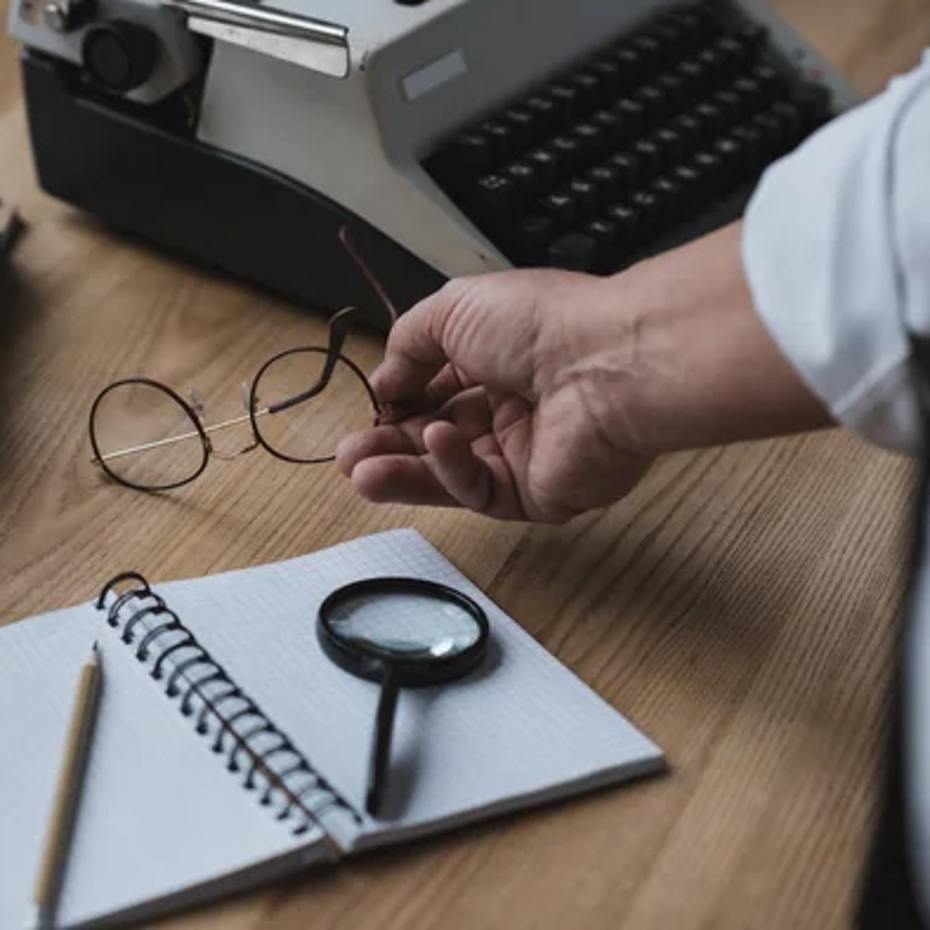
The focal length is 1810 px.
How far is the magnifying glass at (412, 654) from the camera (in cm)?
95.4
